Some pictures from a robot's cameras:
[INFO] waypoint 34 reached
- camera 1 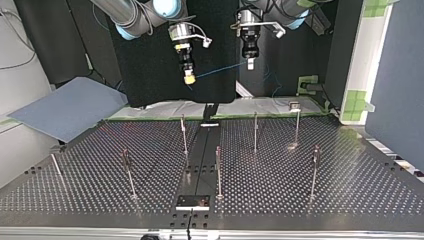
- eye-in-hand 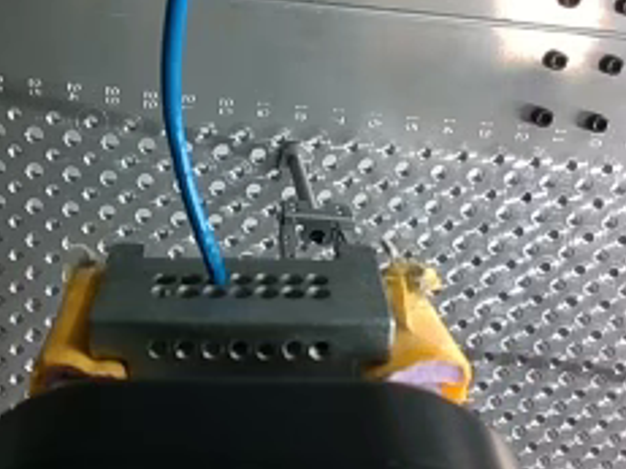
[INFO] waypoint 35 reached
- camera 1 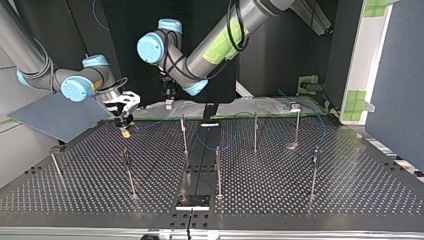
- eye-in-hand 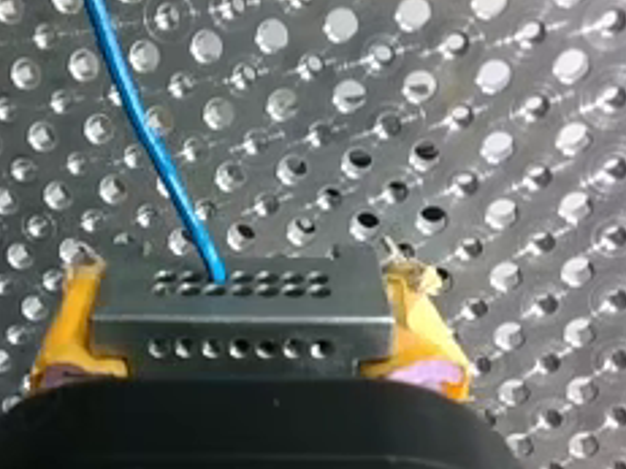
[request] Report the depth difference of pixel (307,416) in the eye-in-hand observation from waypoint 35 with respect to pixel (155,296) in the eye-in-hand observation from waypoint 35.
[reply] About -28 mm
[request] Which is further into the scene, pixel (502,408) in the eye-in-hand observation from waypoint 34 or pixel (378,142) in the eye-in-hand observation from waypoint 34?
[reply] Pixel (502,408) in the eye-in-hand observation from waypoint 34
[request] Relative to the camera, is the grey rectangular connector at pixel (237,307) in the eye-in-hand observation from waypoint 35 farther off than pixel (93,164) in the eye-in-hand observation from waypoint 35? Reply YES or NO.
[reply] NO
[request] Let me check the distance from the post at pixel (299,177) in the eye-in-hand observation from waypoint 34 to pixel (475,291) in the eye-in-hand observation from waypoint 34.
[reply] About 135 mm
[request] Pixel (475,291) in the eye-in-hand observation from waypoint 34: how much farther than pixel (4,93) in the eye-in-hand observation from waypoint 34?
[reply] About 66 mm
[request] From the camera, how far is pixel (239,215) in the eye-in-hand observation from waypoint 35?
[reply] About 259 mm
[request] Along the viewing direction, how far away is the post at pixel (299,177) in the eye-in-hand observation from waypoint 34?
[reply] About 453 mm
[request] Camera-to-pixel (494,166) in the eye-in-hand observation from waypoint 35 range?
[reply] About 243 mm
